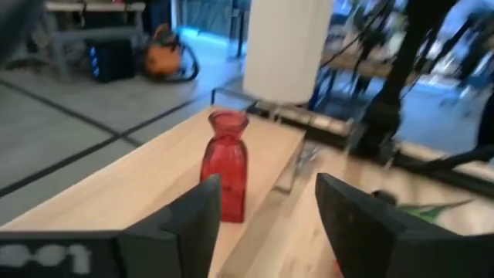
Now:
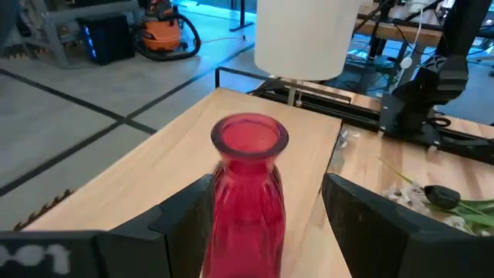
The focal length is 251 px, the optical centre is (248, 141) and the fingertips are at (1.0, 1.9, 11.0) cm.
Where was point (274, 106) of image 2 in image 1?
[255, 120]
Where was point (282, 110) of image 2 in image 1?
[261, 124]
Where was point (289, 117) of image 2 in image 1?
[265, 130]
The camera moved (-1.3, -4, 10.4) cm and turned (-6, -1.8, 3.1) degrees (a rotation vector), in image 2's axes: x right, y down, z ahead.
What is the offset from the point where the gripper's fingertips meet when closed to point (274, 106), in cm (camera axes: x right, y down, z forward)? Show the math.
In image 1: (255, 120)
Lens distortion: small
Without the rotation = (255, 120) rotated by (6, 1.8, -3.1) degrees = (261, 93)
Disparity in x = 261 − 274 = -13 px
Pixels from centre = 261 − 248 = 13 px
Depth = (focal length × move right − pixels from centre × move ahead) / disparity = (251 × (-1.3) − 13 × 10.4) / (-13) = (-326.3 − 135.2) / (-13) = -461.5 / (-13) = 35.5 cm
Right of the camera = (x − centre x) × depth / focal length = (274 − 248) × 35.5 / 251 = 3.7 cm
Down from the camera = (y − centre y) × depth / focal length = (106 − 141) × 35.5 / 251 = -5.0 cm
From the fingertips = (right, down, depth) − fingertips = (3.7, -5.0, 35.5) − (1.0, 1.9, 11.0) = (2.7, -6.9, 24.5) cm
Between the fingers? no
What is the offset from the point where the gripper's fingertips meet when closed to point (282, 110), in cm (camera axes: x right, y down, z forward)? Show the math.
In image 1: (261, 124)
Lens distortion: small, but the point shifts too little to triangulate reliably
Depth ≈ 35.5 cm
Right of the camera ≈ 4.7 cm
Down from the camera ≈ -4.5 cm
From the fingertips = (right, down, depth) − fingertips = (4.7, -4.5, 35.5) − (1.0, 1.9, 11.0) = (3.7, -6.4, 24.5) cm
Between the fingers? no
